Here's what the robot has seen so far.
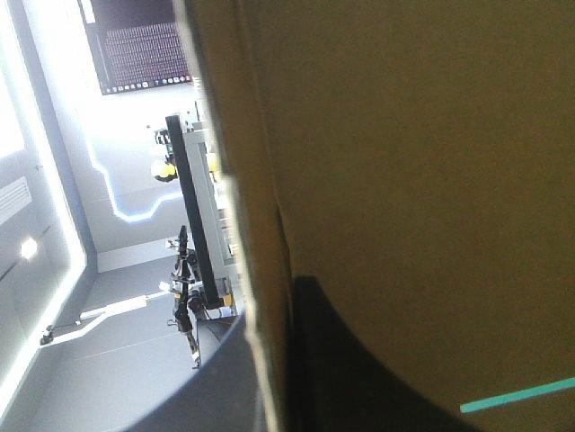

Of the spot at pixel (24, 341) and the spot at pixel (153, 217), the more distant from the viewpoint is the spot at pixel (153, 217).
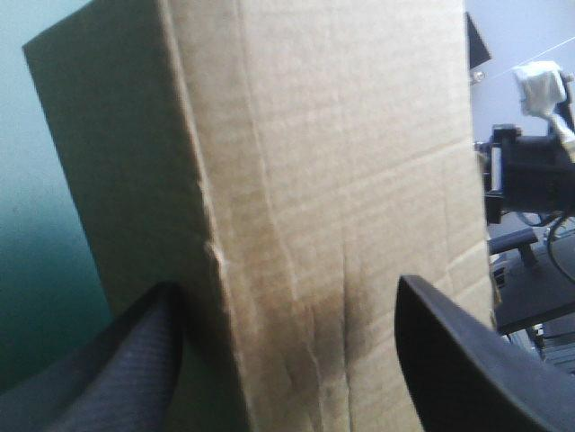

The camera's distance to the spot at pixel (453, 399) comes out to 8 centimeters.
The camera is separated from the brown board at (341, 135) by 12 centimeters.
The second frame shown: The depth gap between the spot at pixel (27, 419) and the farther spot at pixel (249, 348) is 5 centimeters.
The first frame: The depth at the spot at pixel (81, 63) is 403 centimeters.
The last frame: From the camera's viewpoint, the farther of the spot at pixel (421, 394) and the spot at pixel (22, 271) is the spot at pixel (22, 271).
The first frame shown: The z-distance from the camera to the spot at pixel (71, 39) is 397 centimeters.
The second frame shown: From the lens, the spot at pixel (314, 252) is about 12 centimeters away.
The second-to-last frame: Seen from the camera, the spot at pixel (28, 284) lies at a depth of 376 centimeters.
